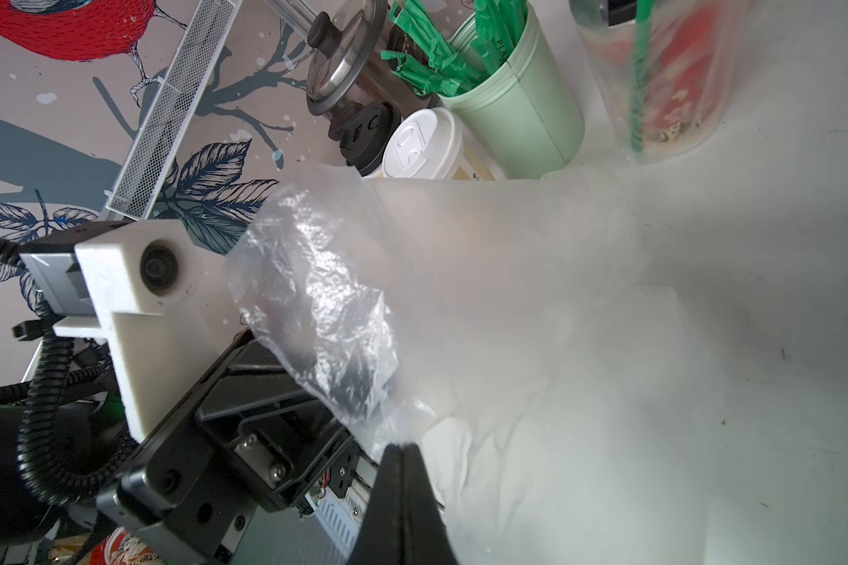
To get my fingers lined up with the green straw at (640, 73), which way and how far do I move sideways?
Answer:
16.3 cm to the right
Quick one: depth of the green straw at (640, 73)?
Answer:
About 21.8 cm
What is the vertical displacement of the green straw at (640, 73) from the gripper axis in the gripper's frame?
Answer:
10.9 cm up
